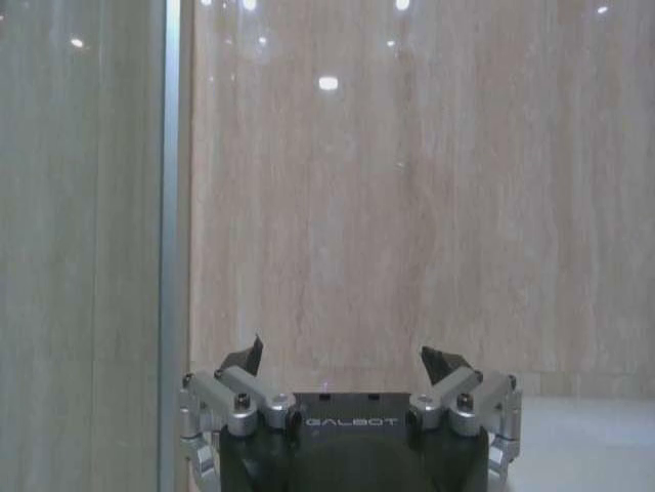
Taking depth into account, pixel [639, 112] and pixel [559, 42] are one hundred forty-nine millimetres apart.
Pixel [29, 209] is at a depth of five hundred forty millimetres.
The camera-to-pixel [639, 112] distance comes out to five hundred seventeen millimetres.
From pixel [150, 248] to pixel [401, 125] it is four hundred twenty-nine millimetres.
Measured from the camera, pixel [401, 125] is five hundred thirty-three millimetres away.
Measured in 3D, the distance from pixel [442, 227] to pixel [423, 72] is one hundred ninety-two millimetres.
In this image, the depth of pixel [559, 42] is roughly five hundred twenty-six millimetres.
